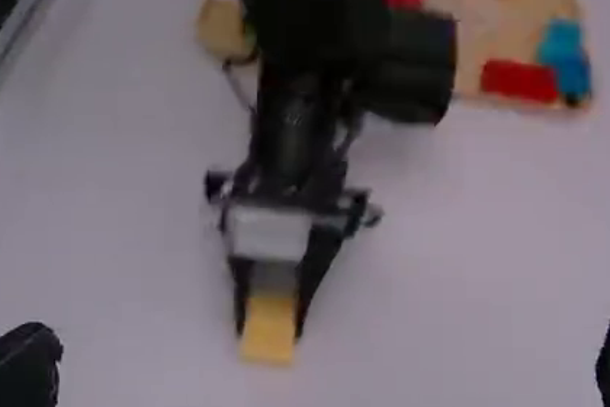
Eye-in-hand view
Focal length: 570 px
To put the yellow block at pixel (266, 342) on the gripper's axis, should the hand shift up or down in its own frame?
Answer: down
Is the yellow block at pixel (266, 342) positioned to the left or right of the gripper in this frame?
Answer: left
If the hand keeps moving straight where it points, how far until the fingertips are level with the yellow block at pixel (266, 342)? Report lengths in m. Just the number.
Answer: 0.201
